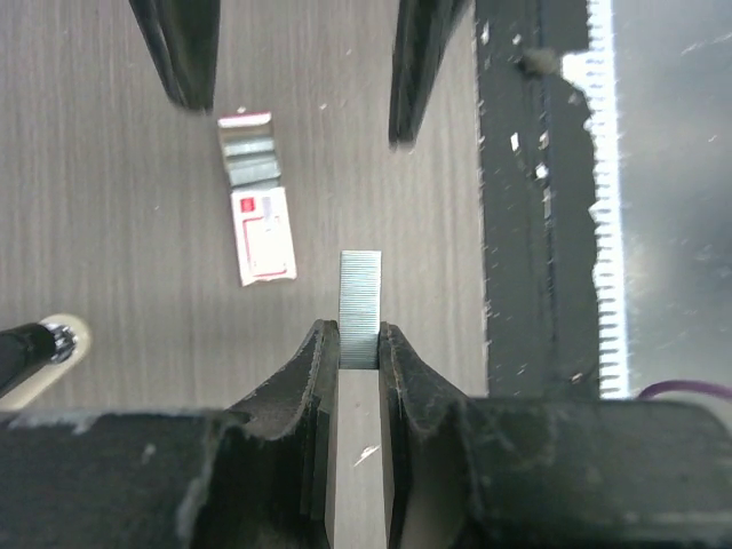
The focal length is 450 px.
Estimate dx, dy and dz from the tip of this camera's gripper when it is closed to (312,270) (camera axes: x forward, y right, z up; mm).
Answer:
(193, -38, 23)

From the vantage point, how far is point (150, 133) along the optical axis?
0.33m

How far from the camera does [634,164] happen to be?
393 mm

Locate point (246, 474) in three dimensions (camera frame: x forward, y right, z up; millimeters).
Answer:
(42, -11, -19)

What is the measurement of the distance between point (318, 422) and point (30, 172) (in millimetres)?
342

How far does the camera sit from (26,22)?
12.42 inches

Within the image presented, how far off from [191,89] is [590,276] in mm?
362

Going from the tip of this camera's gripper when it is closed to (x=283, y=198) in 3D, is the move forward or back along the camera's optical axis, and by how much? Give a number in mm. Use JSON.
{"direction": "forward", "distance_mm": 180}

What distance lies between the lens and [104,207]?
31.9 cm

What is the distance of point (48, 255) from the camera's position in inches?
12.26

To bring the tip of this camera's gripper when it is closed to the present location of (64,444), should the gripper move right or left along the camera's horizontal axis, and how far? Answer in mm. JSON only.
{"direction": "left", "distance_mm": 19}

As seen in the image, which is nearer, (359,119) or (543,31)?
(359,119)

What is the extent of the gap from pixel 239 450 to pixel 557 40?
0.44 m

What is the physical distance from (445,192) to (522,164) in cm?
7.3

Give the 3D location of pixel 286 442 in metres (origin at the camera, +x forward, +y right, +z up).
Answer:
(0.044, -0.008, -0.016)

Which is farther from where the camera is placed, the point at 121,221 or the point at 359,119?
the point at 359,119

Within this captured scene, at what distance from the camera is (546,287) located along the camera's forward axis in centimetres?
37.3

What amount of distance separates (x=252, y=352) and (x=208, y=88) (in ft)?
0.80

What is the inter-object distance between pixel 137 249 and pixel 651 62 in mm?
463

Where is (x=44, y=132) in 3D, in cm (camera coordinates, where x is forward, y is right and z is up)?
(31.4, -22.9, 10.3)

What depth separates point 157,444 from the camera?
33mm

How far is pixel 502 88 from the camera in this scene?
37.5 cm

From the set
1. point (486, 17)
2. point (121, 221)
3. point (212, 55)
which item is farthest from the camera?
point (486, 17)

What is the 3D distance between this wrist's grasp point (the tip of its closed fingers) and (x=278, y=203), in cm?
20.3

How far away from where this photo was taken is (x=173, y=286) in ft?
1.07

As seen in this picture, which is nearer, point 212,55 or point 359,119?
point 212,55

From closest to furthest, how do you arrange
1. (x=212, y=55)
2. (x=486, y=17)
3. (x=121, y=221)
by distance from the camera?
(x=212, y=55) < (x=121, y=221) < (x=486, y=17)
